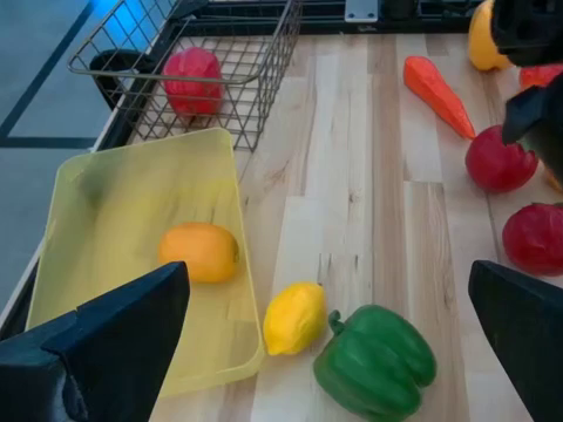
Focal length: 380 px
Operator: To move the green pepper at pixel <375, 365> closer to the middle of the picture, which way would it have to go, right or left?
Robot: Left.
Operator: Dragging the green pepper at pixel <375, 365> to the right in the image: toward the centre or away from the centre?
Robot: Away from the centre.
